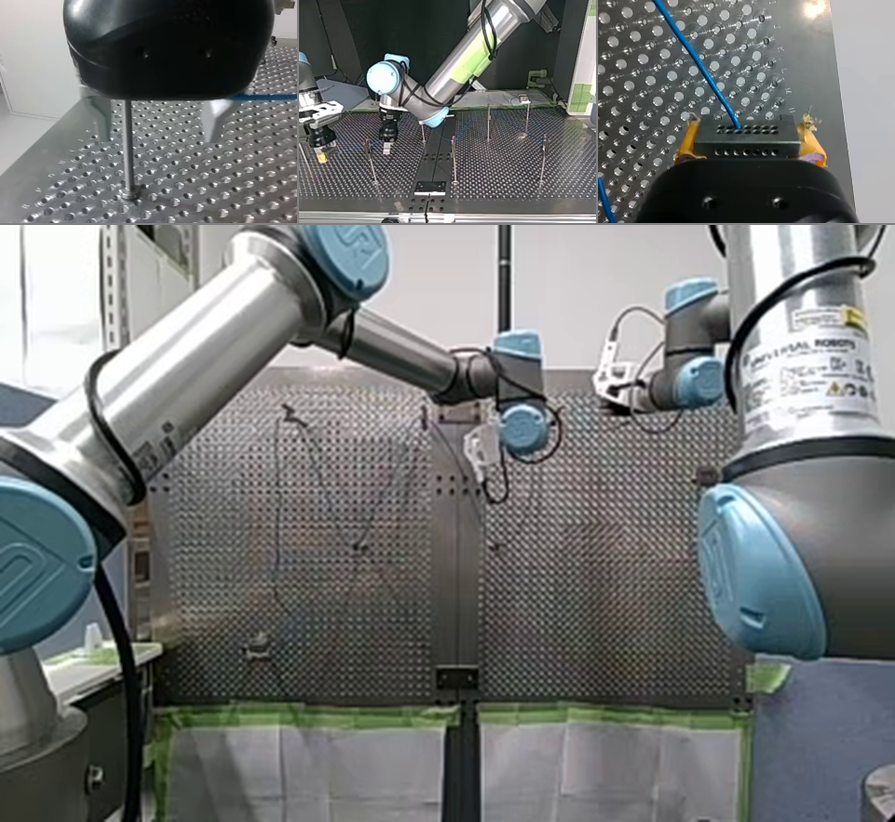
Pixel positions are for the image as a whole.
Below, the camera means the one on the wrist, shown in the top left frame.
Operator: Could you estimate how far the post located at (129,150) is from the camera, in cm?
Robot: Approx. 22.7 cm.
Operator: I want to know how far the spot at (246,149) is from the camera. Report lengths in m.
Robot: Approx. 0.308 m.
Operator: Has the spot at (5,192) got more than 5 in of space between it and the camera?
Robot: Yes.
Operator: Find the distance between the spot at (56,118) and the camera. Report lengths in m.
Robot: Approx. 1.569 m.
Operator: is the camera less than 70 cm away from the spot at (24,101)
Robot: No.
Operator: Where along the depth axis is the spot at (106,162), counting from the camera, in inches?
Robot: Approx. 11.4 in.
